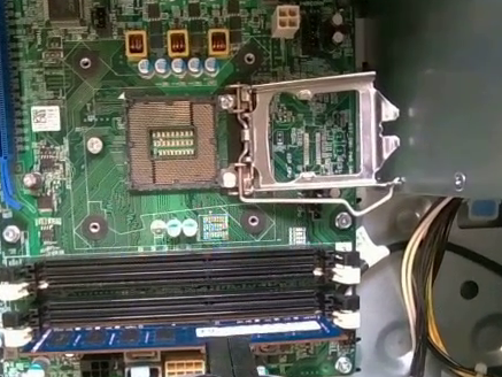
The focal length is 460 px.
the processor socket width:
4cm.
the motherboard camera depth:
21cm.
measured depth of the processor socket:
21cm.
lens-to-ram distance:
20cm.
